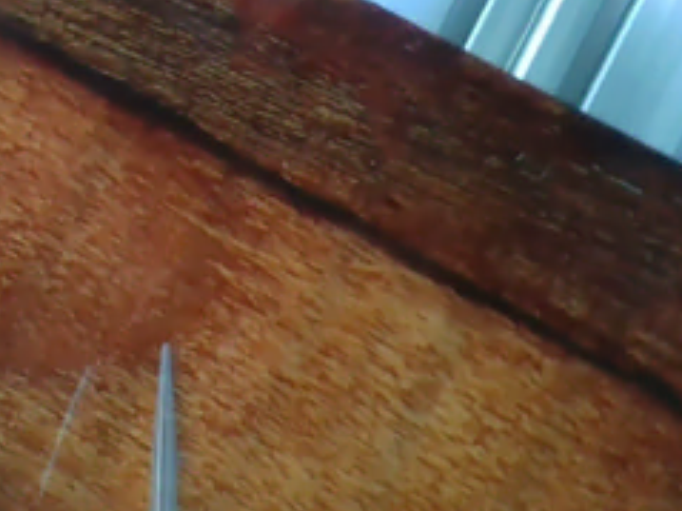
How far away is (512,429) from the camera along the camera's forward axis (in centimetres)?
39.4

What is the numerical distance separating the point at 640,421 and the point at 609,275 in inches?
1.76

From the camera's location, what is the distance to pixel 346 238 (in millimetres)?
388

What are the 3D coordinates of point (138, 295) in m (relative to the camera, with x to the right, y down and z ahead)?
(-0.061, 0.012, 0.382)

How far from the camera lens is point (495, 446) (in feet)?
1.291

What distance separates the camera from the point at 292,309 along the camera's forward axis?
0.387 m

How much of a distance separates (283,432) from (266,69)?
0.357 ft

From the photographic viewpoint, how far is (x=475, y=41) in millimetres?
390

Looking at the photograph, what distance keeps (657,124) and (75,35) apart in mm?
177

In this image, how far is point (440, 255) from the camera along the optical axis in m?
0.390

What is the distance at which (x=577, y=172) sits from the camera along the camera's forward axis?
1.290 feet

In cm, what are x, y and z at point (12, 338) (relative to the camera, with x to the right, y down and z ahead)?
(-9.8, 2.5, 38.0)

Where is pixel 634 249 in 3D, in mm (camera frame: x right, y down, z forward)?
(88, -2, 396)

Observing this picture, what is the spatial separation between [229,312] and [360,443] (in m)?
0.056

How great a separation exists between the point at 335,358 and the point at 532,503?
0.241ft

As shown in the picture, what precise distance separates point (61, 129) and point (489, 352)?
5.70 inches

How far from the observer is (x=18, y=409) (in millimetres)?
380

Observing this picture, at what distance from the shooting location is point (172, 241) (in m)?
0.383
